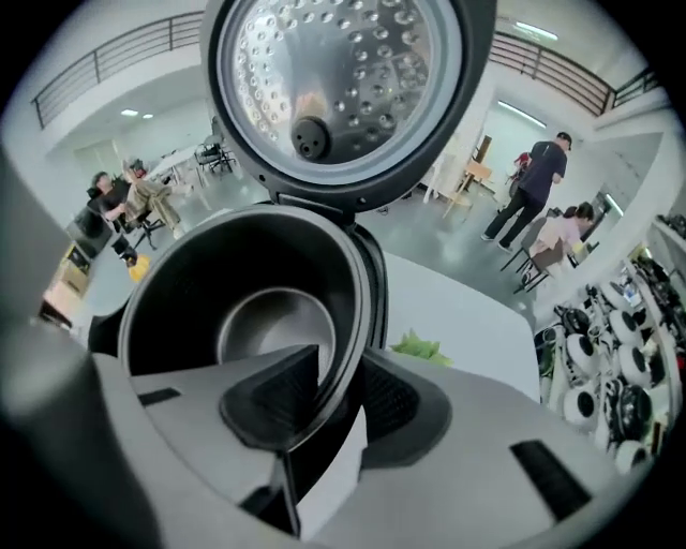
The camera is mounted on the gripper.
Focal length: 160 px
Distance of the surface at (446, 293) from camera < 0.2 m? No.
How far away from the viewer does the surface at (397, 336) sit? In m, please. 0.295 m.
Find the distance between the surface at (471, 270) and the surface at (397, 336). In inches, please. 67.8 in.
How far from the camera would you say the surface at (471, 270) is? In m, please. 1.451 m.
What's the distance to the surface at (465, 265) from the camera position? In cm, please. 149.1 cm.
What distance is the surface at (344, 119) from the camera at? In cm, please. 11.3 cm.
